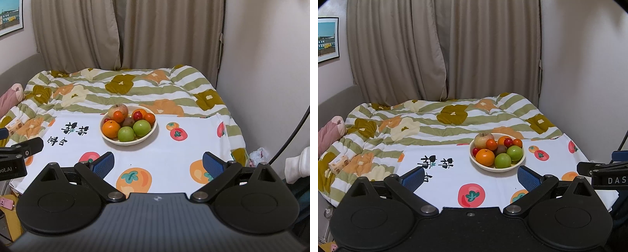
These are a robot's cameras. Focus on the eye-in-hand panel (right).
Q: distance between the apple near (482, 139) and the green-striped flowered quilt near (434, 124)? Tell me briefly. Between the apple near (482, 139) and the green-striped flowered quilt near (434, 124), the distance is 68.1 cm.
camera to the surface at (507, 226) distance pls
Tell me briefly. Relative to the camera, the surface at (507, 226) sits at a depth of 5.0 cm.
What's the range from the camera to the apple near (482, 139)? Tell me briefly. The range from the camera to the apple near (482, 139) is 49.3 cm.
How far off is the green-striped flowered quilt near (434, 124) from whoever took this picture? Tell me briefly. The camera is separated from the green-striped flowered quilt near (434, 124) by 108.5 cm.
Please report the distance between the lens and the surface at (380, 42). Tell me briefly. The surface at (380, 42) is at a depth of 109.0 cm.
Depth estimate for the surface at (407, 134), please. Tell me briefly. Relative to the camera, the surface at (407, 134) sits at a depth of 98.0 cm.
The surface at (510, 17) closer than the surface at (573, 186)? nope
